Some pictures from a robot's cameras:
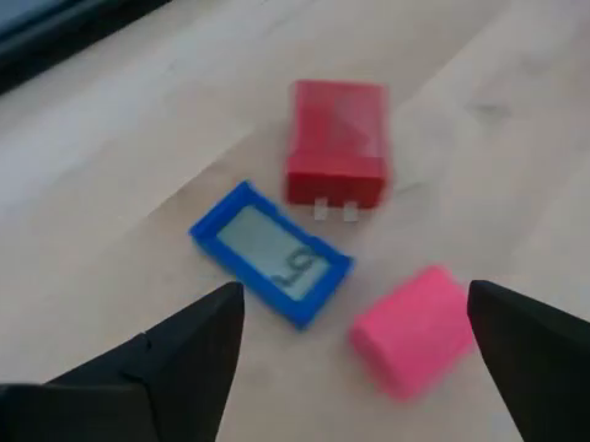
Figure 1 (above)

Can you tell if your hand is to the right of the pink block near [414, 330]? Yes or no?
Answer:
no
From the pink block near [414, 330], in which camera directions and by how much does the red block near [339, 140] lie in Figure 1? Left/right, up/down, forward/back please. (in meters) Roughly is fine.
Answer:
left by 0.02; up by 0.07; forward by 0.04
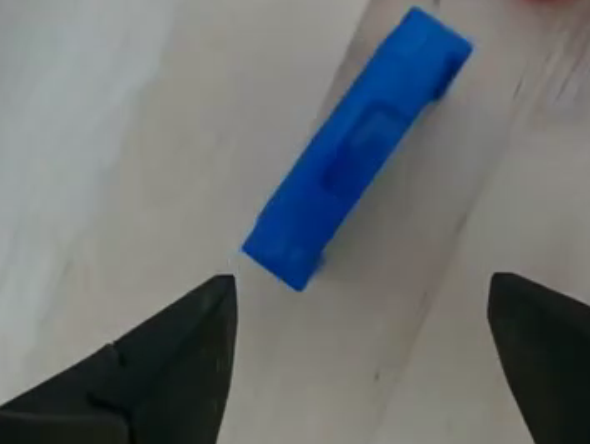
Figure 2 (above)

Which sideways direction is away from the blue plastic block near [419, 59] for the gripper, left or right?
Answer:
left
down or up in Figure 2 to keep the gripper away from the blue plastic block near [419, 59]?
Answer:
down
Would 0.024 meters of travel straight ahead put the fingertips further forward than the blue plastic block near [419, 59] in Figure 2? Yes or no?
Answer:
yes
